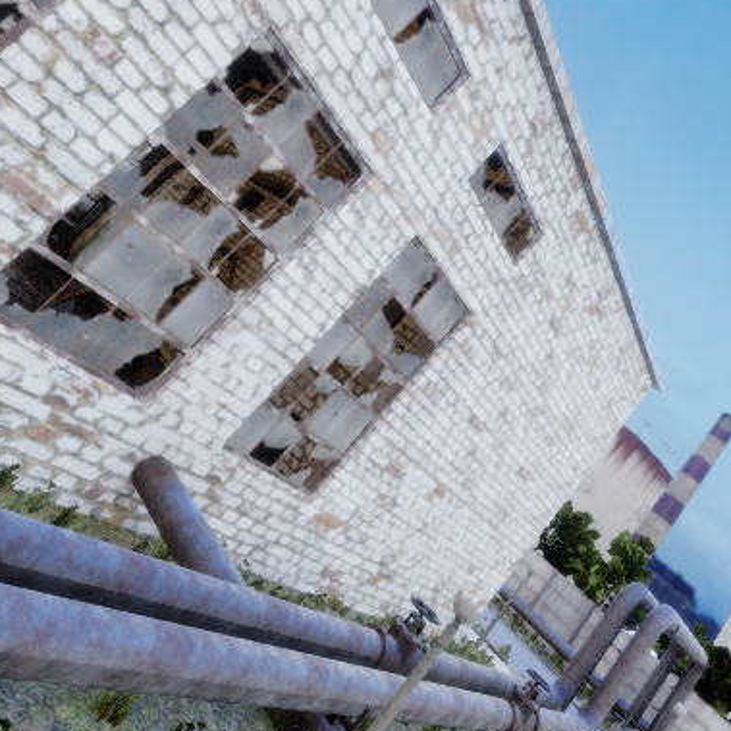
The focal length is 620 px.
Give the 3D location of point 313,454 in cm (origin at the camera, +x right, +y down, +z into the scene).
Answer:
(-109, 197, 1506)

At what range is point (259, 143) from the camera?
2395 cm

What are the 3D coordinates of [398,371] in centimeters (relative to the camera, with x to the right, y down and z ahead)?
(84, 7, 1440)

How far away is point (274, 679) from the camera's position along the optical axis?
742 cm

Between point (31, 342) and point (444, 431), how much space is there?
8.95 meters

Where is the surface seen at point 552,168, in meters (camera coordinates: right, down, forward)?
(4.12, -4.33, 12.68)

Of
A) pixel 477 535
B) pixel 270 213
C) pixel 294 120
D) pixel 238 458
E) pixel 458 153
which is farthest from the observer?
pixel 294 120

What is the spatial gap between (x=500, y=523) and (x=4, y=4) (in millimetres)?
23279

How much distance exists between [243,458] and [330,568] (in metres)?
4.34

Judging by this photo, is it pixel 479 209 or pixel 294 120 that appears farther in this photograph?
pixel 294 120

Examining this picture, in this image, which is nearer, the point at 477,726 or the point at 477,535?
the point at 477,726

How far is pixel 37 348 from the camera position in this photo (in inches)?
344

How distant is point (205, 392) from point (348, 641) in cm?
443

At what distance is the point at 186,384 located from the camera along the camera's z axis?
1026cm

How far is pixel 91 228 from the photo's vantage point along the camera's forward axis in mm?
26064

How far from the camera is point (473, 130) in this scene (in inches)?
431

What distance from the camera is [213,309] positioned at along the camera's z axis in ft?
62.9

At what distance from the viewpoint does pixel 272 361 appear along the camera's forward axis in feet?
36.1

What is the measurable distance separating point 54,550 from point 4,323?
11.7 ft

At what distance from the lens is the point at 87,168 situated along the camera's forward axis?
7924 millimetres

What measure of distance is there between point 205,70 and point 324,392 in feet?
29.7

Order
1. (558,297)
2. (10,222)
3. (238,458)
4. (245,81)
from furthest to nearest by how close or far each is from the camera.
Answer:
1. (245,81)
2. (558,297)
3. (238,458)
4. (10,222)
